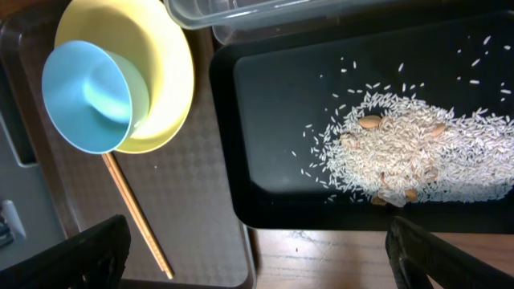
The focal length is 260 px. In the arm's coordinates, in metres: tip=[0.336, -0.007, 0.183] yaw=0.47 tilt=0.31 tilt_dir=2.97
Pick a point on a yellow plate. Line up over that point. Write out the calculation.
Yellow plate: at (129, 26)
Going straight down, the gripper lands at: (300, 134)
Error right in the image ≈ -0.195 m
Error up in the image ≈ 0.113 m
Image right, in the arm's axes = (cos(yaw), sin(yaw)) = (cos(0.47), sin(0.47)) = (0.892, 0.453)
Image up, in the arm's axes = (-sin(yaw), cos(yaw)) = (-0.453, 0.892)
Move = error right × image right + error up × image up = -0.195 × (0.892, 0.453) + 0.113 × (-0.453, 0.892) = (-0.225, 0.012) m
Target = tip + move = (0.336, -0.007) + (-0.225, 0.012) = (0.111, 0.005) m
Length of the move = √((-0.225)² + 0.012²) = 0.225 m
Lined up before the move (within 0.02 m)? 0.225 ≥ 0.02, so no
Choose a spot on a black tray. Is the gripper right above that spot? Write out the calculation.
Black tray: at (271, 91)
Going straight down, the gripper lands at: (300, 134)
Error right in the image ≈ -0.032 m
Error up in the image ≈ 0.043 m
Image right, in the arm's axes = (cos(yaw), sin(yaw)) = (cos(0.47), sin(0.47)) = (0.892, 0.453)
Image up, in the arm's axes = (-sin(yaw), cos(yaw)) = (-0.453, 0.892)
Move = error right × image right + error up × image up = -0.032 × (0.892, 0.453) + 0.043 × (-0.453, 0.892) = (-0.048, 0.024) m
Target = tip + move = (0.336, -0.007) + (-0.048, 0.024) = (0.288, 0.017) m
Length of the move = √((-0.048)² + 0.024²) = 0.054 m
Lined up (within 0.02 m)? 0.054 ≥ 0.02, so no
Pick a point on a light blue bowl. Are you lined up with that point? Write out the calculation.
Light blue bowl: at (95, 91)
Going straight down, the gripper lands at: (300, 134)
Error right in the image ≈ -0.256 m
Error up in the image ≈ 0.041 m
Image right, in the arm's axes = (cos(yaw), sin(yaw)) = (cos(0.47), sin(0.47)) = (0.892, 0.453)
Image up, in the arm's axes = (-sin(yaw), cos(yaw)) = (-0.453, 0.892)
Move = error right × image right + error up × image up = -0.256 × (0.892, 0.453) + 0.041 × (-0.453, 0.892) = (-0.247, -0.079) m
Target = tip + move = (0.336, -0.007) + (-0.247, -0.079) = (0.089, -0.086) m
Length of the move = √((-0.247)² + (-0.079)²) = 0.259 m
Lined up (within 0.02 m)? 0.259 ≥ 0.02, so no
